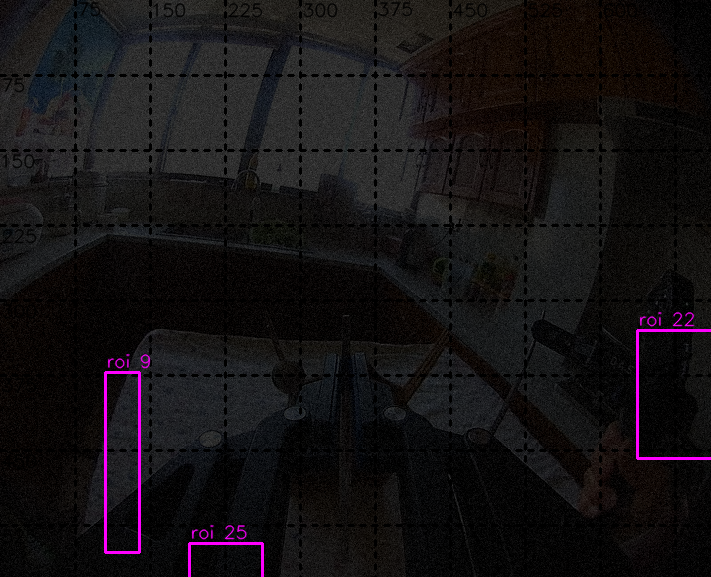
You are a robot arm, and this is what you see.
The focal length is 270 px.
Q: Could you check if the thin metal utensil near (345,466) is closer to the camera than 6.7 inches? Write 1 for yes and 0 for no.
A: 1
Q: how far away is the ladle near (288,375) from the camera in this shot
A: 10.6 inches
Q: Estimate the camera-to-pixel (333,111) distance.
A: 67.3 inches
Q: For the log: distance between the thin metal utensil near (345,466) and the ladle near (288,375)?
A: 6.9 inches
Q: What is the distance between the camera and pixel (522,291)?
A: 36.4 inches
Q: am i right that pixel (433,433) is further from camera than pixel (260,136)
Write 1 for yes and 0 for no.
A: 0
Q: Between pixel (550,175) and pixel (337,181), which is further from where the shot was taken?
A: Pixel (337,181)
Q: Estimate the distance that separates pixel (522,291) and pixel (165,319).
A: 64.7 inches
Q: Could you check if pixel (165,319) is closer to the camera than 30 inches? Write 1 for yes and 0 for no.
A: 0
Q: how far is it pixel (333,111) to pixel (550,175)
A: 61.0 inches
